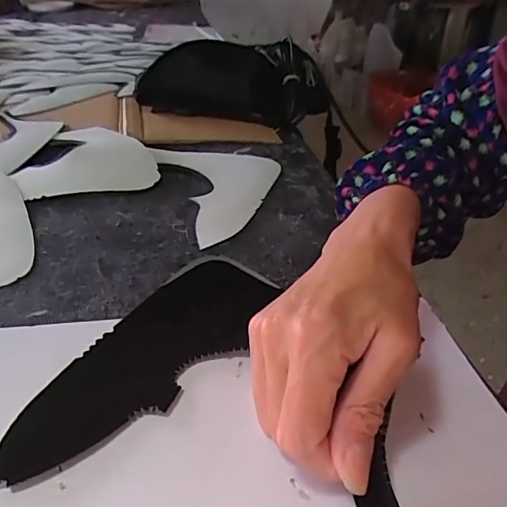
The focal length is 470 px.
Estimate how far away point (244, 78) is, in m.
0.570
